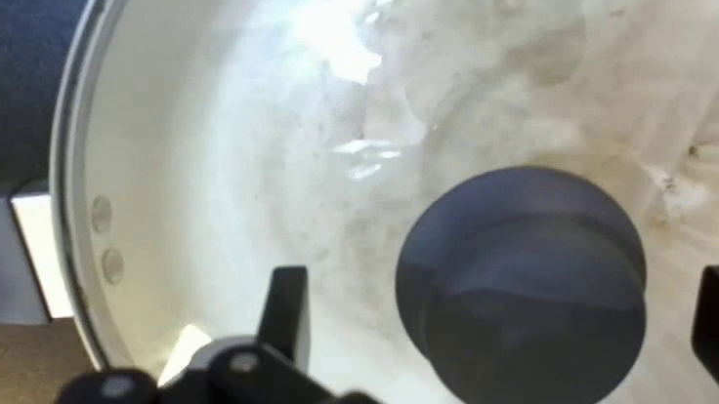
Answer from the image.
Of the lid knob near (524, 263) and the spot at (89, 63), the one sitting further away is the spot at (89, 63).
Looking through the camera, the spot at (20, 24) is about 277 millimetres away.
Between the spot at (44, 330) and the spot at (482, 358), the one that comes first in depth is the spot at (482, 358).
